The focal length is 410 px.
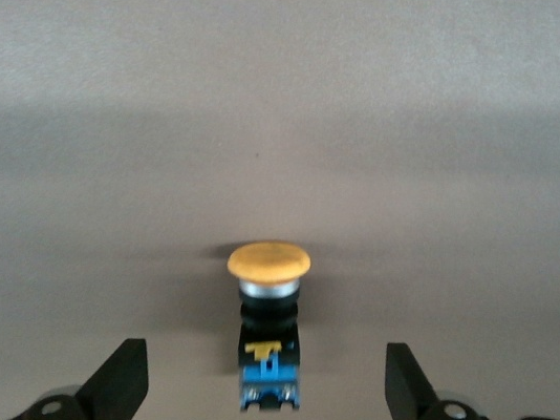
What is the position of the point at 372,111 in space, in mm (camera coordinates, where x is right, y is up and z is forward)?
(44, 46, 192)

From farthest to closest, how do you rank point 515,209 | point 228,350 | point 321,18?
point 228,350 → point 515,209 → point 321,18

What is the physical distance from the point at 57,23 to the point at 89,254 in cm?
10.9

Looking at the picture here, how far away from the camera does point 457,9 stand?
0.591 ft

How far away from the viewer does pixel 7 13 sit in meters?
0.180

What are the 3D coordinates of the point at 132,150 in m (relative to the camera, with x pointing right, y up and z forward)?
(-0.070, 0.028, 0.196)

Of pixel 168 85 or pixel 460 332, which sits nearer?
pixel 168 85

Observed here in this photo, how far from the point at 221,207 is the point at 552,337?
0.199 metres

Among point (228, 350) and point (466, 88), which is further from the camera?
point (228, 350)

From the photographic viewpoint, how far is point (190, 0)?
179 mm

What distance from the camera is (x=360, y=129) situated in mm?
194

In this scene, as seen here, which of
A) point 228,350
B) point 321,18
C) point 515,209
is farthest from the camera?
point 228,350

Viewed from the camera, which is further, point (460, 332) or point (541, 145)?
point (460, 332)

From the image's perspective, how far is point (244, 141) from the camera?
19.5cm

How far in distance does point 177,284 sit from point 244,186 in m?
0.063

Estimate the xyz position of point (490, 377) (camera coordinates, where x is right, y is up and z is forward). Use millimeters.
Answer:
(122, -97, 231)

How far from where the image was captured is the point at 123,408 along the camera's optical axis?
0.429 feet

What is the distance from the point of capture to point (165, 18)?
0.594ft

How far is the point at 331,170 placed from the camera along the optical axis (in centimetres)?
19.9

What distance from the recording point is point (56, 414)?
10.3 cm

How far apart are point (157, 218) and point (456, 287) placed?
16.1 cm

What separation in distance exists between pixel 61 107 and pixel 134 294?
9.8 centimetres

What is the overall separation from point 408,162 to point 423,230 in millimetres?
37
